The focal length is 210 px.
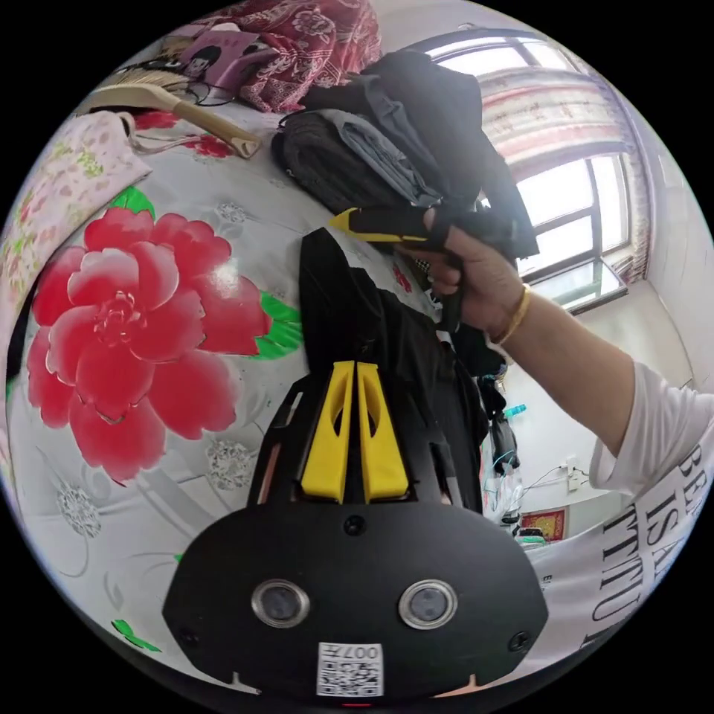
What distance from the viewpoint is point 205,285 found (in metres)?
0.139

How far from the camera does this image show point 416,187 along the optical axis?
14.96 inches

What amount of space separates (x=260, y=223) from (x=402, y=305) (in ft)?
0.936

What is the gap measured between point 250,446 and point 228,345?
0.261 feet

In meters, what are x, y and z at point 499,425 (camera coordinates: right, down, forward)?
(0.687, 0.307, 0.868)

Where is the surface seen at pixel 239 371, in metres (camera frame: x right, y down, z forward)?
(-0.093, 0.006, 0.148)

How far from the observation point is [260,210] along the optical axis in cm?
20.6

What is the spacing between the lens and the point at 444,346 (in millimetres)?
523

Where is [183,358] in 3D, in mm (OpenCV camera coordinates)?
(-123, -4, 115)

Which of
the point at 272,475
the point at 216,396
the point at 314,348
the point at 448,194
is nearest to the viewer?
the point at 272,475

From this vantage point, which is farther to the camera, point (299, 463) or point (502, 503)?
point (502, 503)

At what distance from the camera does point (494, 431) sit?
0.875m

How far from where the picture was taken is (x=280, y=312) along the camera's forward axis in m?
0.194

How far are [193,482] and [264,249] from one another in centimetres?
22.7

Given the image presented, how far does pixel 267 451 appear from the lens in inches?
2.74

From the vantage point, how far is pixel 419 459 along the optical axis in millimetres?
68

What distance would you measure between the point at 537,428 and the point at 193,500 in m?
2.599

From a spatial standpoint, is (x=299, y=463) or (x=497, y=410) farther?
(x=497, y=410)

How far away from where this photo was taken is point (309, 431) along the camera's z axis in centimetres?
7.8

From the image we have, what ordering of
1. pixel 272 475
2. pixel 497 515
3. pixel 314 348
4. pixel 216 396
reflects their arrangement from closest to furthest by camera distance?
pixel 272 475 < pixel 216 396 < pixel 314 348 < pixel 497 515

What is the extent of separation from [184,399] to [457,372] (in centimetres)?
60.6

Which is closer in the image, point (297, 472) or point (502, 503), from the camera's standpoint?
point (297, 472)

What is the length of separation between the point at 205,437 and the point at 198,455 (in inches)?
0.54
